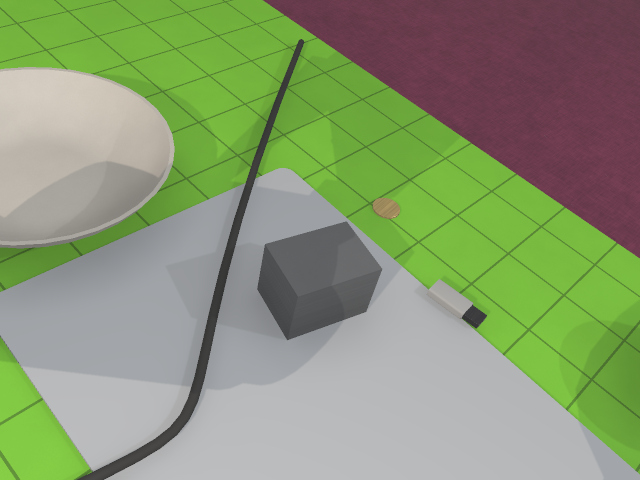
[request] Quick one: depth of the plug at column 456, row 303, in cm? A rough figure will do. Answer in a sentence.
[reply] That's 44 centimeters.
[request] From where the camera stands, is the block at column 317, row 279 or the coin at column 386, row 208 closer? Answer in a sentence.
[reply] The nearer one is the block.
[request] Is it the surface at column 581, row 10 or the surface at column 25, row 136 that's farther from the camera? Tell me briefly.
[reply] the surface at column 581, row 10
[request] Can you tell how far the surface at column 418, row 103 is from the camera, in cm? A rough figure will do. Tell me briefly.
[reply] Around 179 centimeters.
[request] distance camera the surface at column 169, row 110
Measure in cm. A rough figure will do. Tell me briefly.
[reply] Estimated at 54 centimeters.
[request] From this vantage point, how far off is the surface at column 437, row 82, in cm? A rough figure will do. Answer in a sentence.
[reply] It's roughly 189 centimeters from the lens.
